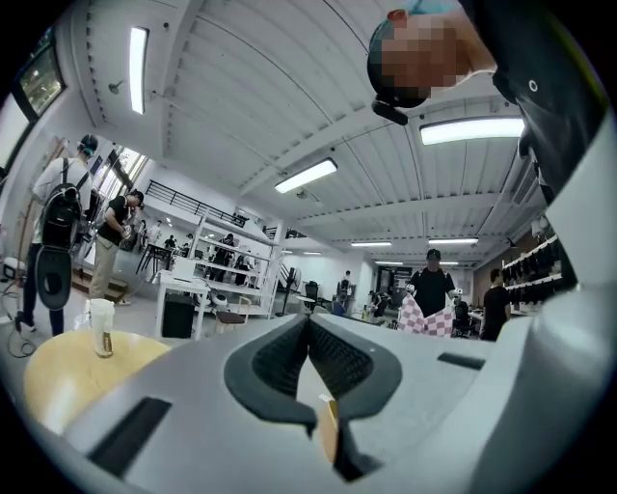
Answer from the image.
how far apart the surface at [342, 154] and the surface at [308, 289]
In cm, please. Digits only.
384.1

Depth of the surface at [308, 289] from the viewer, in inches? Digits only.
177.7

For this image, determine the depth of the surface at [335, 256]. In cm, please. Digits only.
526.7

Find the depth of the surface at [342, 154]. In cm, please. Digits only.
188.0

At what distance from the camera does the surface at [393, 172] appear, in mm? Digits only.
1933

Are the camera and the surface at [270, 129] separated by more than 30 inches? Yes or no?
yes

